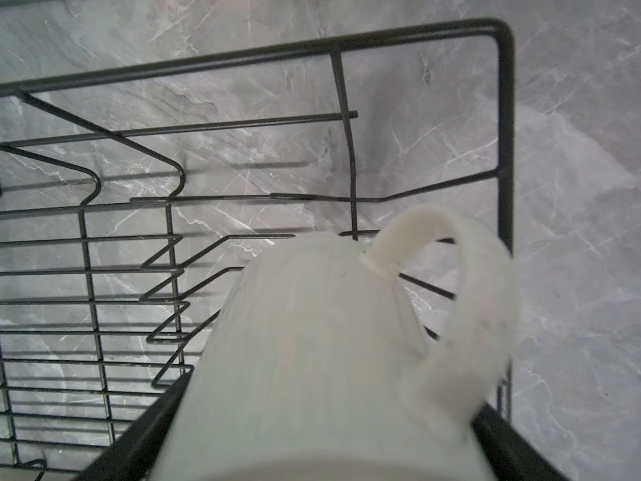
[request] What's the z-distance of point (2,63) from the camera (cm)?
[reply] Approximately 22.6 cm.
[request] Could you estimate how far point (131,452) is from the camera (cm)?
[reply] The depth is 6.3 cm.
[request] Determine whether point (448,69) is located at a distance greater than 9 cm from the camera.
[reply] yep
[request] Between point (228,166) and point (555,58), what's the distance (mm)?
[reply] Somewhere around 253 mm.
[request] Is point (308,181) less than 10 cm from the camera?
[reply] nope
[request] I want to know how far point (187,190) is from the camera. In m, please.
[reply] It's about 0.223 m away.
